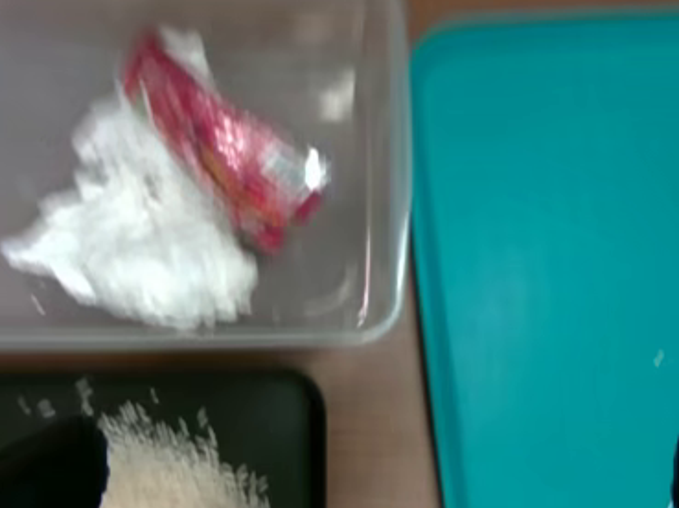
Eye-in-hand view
The Euclidean distance from the gripper fingertips to the red snack wrapper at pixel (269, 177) is 27.2 centimeters.
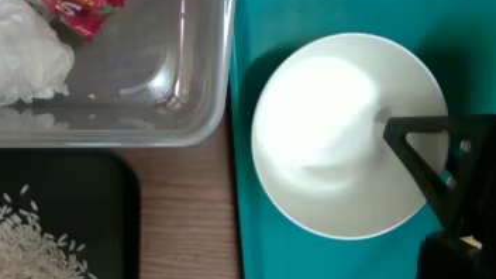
The Euclidean distance from the gripper fingertips to the bowl at pixel (351, 81) is 23.6 centimeters.
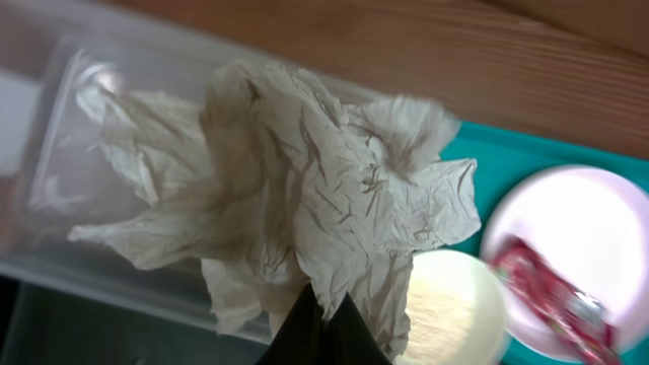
The Euclidean distance from the gripper fingertips to the red snack wrapper is 32.6 centimeters.
